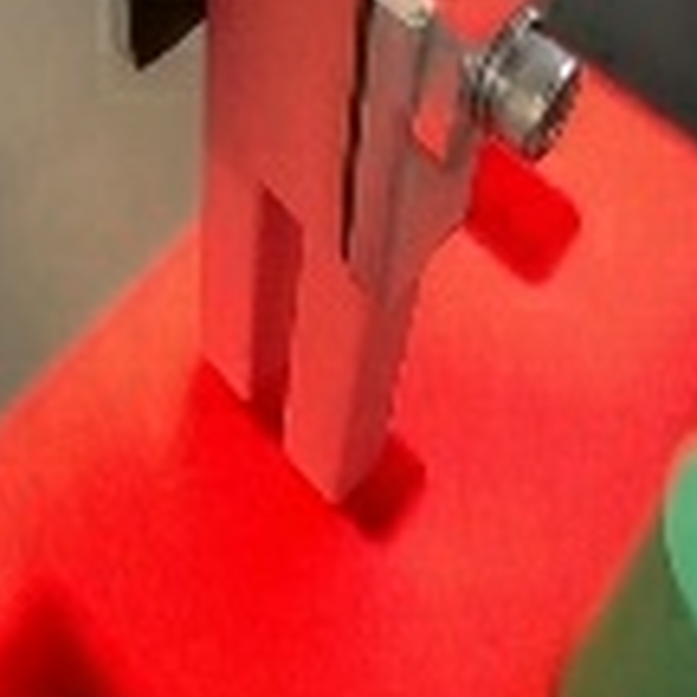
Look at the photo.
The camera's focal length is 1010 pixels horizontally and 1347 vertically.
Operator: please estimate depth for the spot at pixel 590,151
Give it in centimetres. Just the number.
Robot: 26.3
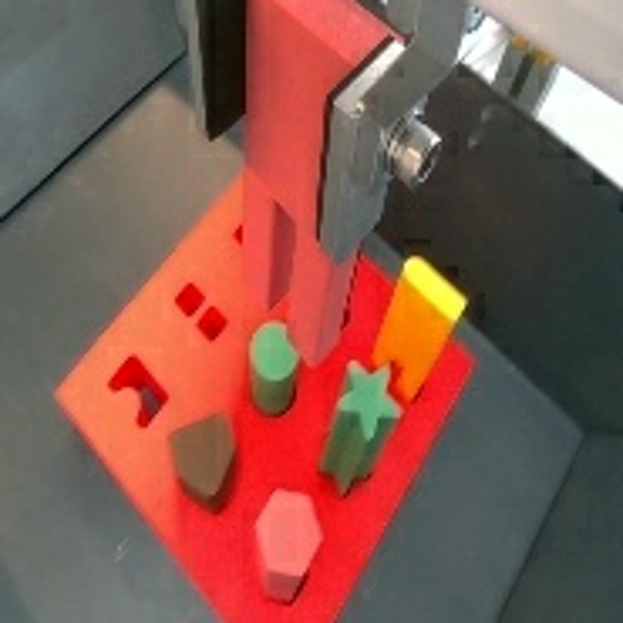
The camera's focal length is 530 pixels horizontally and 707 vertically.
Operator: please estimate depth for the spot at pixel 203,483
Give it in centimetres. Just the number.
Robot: 32.4
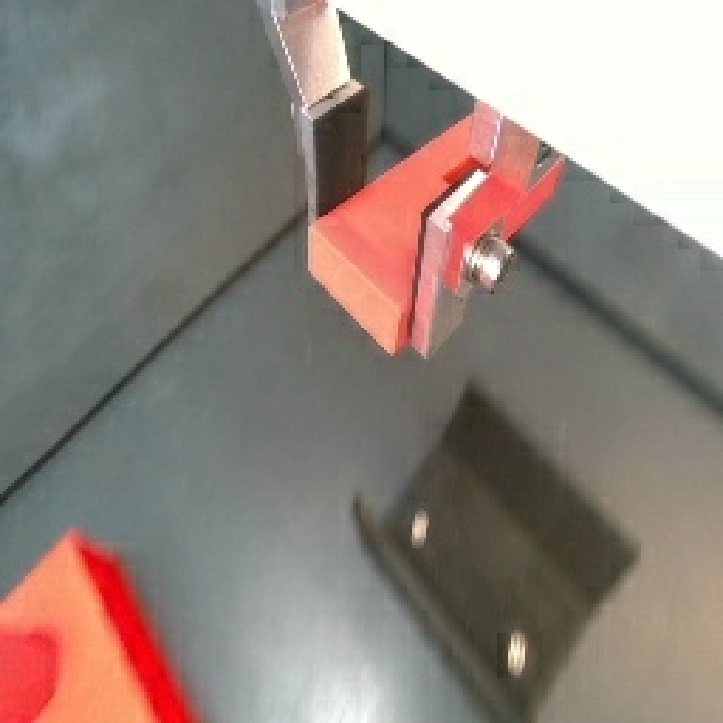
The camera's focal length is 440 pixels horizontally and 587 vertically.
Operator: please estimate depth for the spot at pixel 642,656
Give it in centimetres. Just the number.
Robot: 25.5
